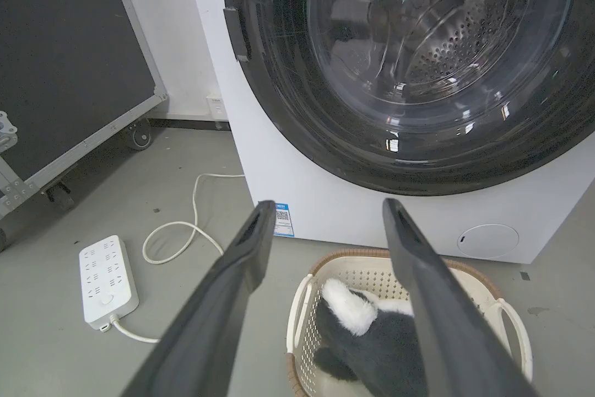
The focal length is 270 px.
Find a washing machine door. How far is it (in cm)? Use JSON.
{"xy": [327, 127], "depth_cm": 40.8}
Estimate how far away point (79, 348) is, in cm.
50.0
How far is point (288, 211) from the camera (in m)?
0.587
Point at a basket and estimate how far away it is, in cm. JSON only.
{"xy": [350, 273], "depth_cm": 47.8}
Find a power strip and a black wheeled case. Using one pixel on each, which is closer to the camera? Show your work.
Power strip: pixel (104, 278), depth ≈ 58.7 cm
Black wheeled case: pixel (57, 71), depth ≈ 68.8 cm
Compare the depths: 58.7 < 68.8
Closer to the camera: power strip
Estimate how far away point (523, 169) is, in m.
0.374
